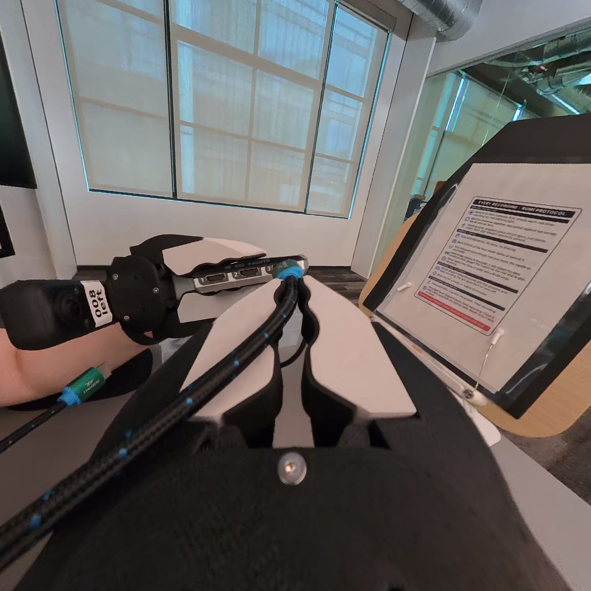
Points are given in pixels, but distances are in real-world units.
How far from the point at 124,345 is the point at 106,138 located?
8.972 ft

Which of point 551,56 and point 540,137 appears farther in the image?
point 551,56

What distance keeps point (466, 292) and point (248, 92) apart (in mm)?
3028

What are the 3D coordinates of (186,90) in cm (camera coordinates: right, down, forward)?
(-99.9, -188.9, 228.3)

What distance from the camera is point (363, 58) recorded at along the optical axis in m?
2.812

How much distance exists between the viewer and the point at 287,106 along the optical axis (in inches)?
105.94

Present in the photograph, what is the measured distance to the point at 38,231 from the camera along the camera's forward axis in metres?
2.030

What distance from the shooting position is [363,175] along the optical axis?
131.68 inches

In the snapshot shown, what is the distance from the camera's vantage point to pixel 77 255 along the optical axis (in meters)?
2.380

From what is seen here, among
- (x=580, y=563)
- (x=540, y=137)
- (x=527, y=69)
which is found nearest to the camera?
(x=580, y=563)

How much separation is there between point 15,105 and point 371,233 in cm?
332.6

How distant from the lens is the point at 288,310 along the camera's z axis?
10.4cm

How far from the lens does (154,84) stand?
217.4 centimetres

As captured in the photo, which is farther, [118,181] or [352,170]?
[352,170]

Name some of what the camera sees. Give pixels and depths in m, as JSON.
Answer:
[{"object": "grey table", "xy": [48, 448], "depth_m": 0.317}, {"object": "printed sheet", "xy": [479, 271], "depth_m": 0.359}, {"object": "switch", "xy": [239, 276], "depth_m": 0.196}]

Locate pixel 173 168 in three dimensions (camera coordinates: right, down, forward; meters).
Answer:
(-1.221, -1.271, 2.475)

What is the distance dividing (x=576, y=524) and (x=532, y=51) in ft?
13.855

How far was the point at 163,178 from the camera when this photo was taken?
247.5 cm
